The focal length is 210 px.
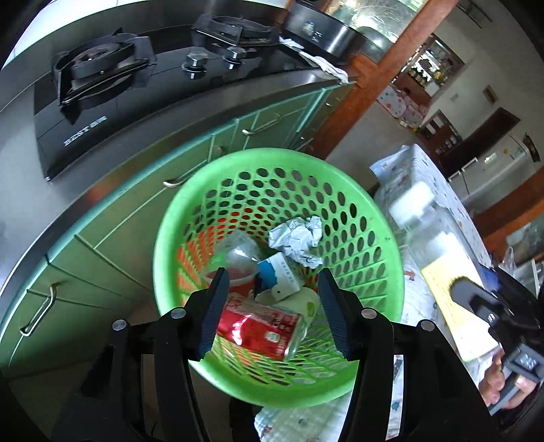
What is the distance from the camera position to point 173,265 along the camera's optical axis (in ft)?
0.48

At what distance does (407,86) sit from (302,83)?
181.02 inches

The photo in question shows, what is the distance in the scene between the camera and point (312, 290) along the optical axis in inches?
12.66

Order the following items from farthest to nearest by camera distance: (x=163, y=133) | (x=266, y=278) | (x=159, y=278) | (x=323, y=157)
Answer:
(x=323, y=157)
(x=266, y=278)
(x=163, y=133)
(x=159, y=278)

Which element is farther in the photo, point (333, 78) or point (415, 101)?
point (415, 101)

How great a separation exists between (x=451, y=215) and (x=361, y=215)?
0.39 meters

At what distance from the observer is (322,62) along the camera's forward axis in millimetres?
530

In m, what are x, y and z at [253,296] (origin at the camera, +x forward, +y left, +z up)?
(0.295, 0.030, -0.113)

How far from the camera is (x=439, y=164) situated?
296.1 centimetres

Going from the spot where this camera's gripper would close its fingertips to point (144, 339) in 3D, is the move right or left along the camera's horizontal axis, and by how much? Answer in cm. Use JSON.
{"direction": "left", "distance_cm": 5.0}

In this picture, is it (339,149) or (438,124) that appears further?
(438,124)

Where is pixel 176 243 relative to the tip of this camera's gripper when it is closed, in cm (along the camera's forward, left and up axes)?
(2.4, 7.8, 1.5)

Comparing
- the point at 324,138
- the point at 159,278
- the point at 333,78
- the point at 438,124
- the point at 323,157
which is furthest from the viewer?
the point at 438,124

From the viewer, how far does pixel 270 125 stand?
476 mm

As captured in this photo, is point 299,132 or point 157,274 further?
point 299,132

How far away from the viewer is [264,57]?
0.43 m

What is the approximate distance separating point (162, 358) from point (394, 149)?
2.92 metres

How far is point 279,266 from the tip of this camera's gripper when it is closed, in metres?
0.17

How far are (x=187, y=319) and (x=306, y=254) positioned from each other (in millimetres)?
258

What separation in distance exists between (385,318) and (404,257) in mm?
253

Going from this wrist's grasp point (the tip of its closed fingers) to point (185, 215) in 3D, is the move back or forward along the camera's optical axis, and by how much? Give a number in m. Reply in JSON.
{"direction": "forward", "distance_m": 0.035}

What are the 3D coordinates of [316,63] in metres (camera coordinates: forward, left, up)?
(0.542, -0.139, 0.513)

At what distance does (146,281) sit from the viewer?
52.7 centimetres

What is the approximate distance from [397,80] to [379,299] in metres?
5.01

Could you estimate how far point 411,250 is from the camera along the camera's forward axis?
27.7 centimetres

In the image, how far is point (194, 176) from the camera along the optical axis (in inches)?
6.93

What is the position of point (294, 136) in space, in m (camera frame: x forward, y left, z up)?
(0.765, -0.079, 0.321)
